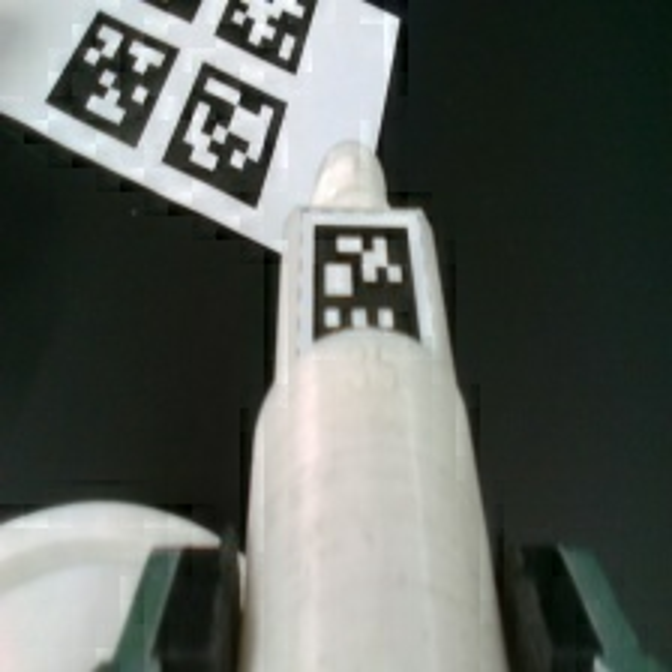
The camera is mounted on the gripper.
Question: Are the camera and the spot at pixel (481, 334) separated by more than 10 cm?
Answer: yes

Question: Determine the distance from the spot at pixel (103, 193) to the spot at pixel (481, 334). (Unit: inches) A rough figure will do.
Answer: 7 in

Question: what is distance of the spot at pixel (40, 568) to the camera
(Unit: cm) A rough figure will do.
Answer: 15 cm

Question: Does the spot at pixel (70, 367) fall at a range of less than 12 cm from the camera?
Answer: no

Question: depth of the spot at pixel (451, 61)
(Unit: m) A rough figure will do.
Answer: 0.28 m

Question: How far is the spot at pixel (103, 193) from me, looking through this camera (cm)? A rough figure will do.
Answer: 21 cm

